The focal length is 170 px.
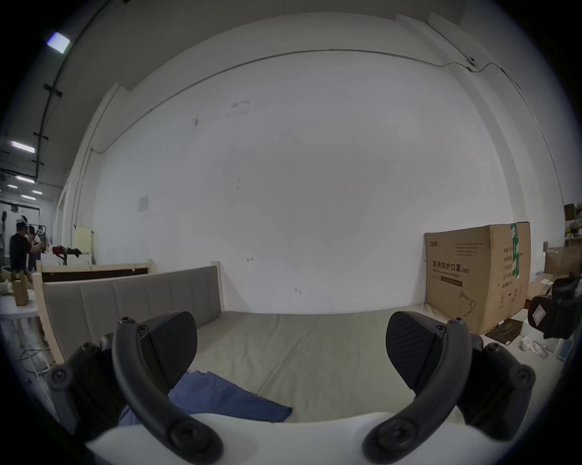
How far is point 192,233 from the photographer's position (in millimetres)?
1304

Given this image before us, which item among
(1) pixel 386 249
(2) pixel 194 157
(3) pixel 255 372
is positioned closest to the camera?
(3) pixel 255 372

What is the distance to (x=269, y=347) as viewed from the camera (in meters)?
0.670

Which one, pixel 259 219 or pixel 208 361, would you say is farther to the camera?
pixel 259 219

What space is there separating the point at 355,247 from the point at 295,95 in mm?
1408

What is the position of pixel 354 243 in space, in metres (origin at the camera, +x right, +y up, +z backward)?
(0.417, -0.065, -1.082)

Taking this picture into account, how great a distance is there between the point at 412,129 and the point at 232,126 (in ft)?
5.120

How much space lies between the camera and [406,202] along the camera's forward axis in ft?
3.372

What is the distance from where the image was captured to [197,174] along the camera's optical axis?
133.8 cm

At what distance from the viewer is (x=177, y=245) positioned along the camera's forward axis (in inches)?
52.22

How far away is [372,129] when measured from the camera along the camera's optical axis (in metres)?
1.097

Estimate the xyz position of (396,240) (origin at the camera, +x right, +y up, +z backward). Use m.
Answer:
(0.715, -0.047, -1.029)

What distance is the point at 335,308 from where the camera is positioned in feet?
3.506

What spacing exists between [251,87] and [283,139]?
85.1 centimetres

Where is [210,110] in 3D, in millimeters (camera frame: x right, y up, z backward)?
(-858, 1305, -1393)

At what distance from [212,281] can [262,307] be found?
1.317 feet

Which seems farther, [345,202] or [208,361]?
[345,202]

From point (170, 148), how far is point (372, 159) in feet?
6.513

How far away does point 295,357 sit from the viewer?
0.586 m

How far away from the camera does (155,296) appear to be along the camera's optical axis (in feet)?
2.013

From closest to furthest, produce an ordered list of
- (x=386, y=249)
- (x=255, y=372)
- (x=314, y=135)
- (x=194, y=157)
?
(x=255, y=372), (x=386, y=249), (x=314, y=135), (x=194, y=157)

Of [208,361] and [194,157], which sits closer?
[208,361]

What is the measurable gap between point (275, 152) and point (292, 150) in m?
0.129
